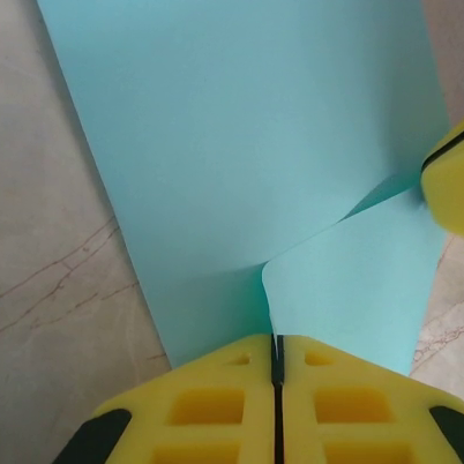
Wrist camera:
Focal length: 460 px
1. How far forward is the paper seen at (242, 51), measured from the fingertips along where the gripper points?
The approach-axis offset between the TCP and the paper seen at (242, 51) is 2.5 cm.
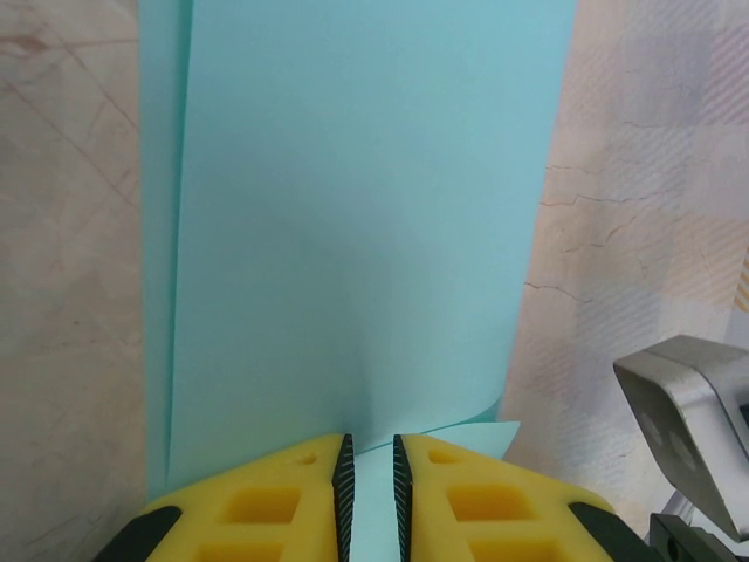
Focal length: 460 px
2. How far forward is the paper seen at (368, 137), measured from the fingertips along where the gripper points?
The approach-axis offset between the TCP and the paper seen at (368, 137) is 1.7 cm.
